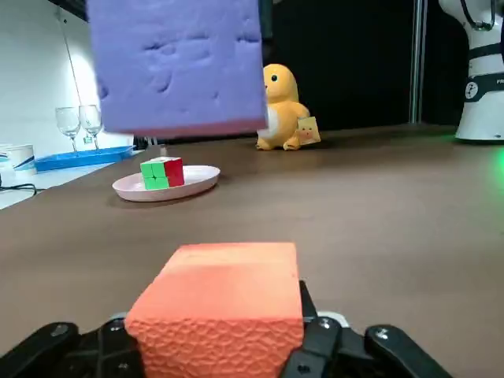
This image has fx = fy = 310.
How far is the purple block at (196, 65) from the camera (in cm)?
8.9
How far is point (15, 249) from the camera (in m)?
0.332
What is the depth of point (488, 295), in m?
0.188
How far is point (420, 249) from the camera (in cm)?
25.3
